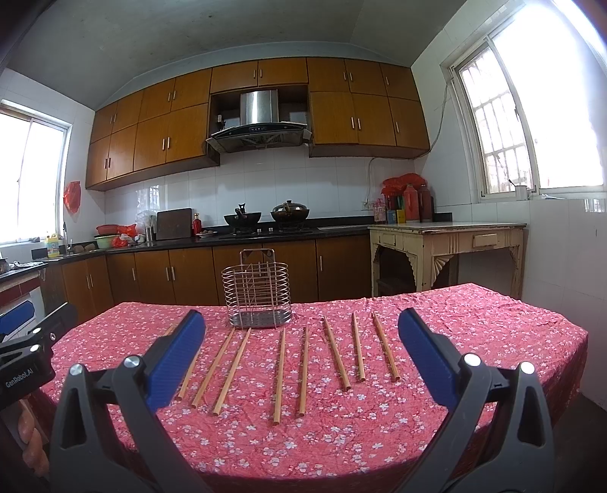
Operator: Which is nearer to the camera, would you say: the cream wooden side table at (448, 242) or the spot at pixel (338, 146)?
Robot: The cream wooden side table at (448, 242)
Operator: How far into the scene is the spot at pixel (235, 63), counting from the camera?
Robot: About 1.65 metres
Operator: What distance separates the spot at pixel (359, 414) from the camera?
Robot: About 0.23 metres
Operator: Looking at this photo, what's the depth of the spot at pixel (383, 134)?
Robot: About 1.80 metres
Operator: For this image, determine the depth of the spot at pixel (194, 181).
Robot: About 2.12 metres
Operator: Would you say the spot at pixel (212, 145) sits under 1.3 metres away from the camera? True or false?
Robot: False
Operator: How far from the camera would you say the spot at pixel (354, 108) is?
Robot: About 1.76 metres
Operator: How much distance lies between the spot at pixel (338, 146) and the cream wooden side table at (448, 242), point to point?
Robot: About 1.35 metres
